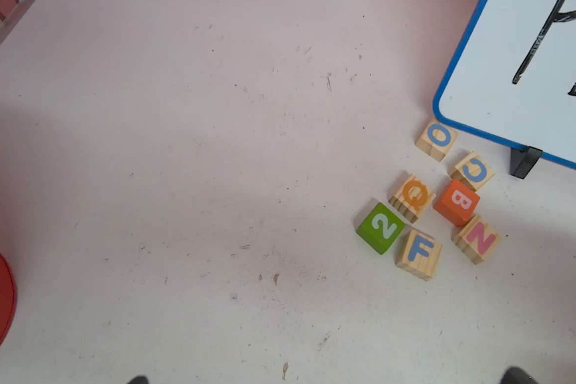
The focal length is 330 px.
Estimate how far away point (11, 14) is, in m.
0.384
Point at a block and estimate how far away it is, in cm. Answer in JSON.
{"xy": [381, 228], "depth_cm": 28.2}
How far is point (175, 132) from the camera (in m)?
0.305
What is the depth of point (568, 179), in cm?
34.8
